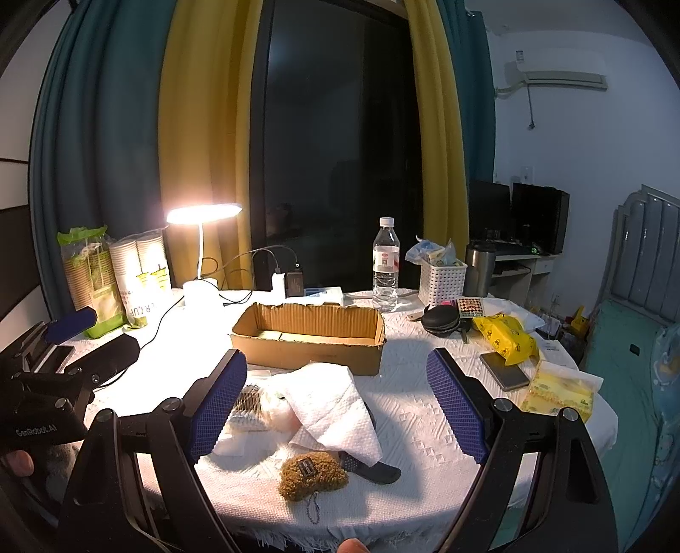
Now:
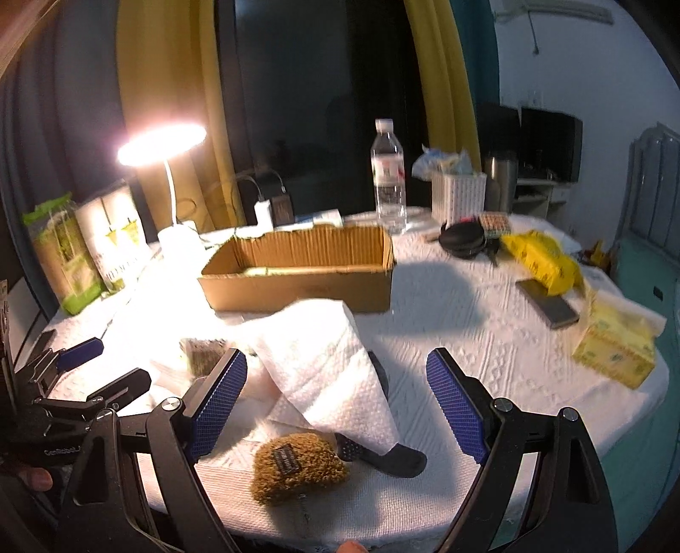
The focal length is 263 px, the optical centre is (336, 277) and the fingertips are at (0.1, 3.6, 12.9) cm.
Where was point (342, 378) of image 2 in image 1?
[345, 417]
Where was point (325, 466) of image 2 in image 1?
[333, 471]
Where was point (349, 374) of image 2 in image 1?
[350, 415]
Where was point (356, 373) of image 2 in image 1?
[355, 414]
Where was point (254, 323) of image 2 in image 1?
[280, 376]
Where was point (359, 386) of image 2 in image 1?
[357, 422]
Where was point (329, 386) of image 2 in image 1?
[335, 422]
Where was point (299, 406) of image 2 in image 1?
[314, 434]
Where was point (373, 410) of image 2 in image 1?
[366, 437]
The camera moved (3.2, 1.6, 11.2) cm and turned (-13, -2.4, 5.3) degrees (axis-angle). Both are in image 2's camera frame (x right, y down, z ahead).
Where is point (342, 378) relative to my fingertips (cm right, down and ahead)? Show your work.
Match in image 1: (345, 417)
Lens distortion: too large to triangulate
Depth ≈ 21.0 cm
Right of the camera ≈ 0.5 cm
Down from the camera ≈ 8.4 cm
From the fingertips = (right, down, depth) − fingertips = (0.5, 8.4, 21.0) − (0.1, 3.6, 12.9) = (0.4, 4.8, 8.1) cm
Between the fingers? no
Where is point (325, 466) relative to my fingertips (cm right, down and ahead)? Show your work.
Match in image 1: (333, 471)
Lens distortion: too large to triangulate
Depth ≈ 14.9 cm
Right of the camera ≈ -0.8 cm
Down from the camera ≈ 13.2 cm
From the fingertips = (right, down, depth) − fingertips = (-0.8, 13.2, 14.9) − (0.1, 3.6, 12.9) = (-0.9, 9.6, 2.0) cm
Between the fingers? no
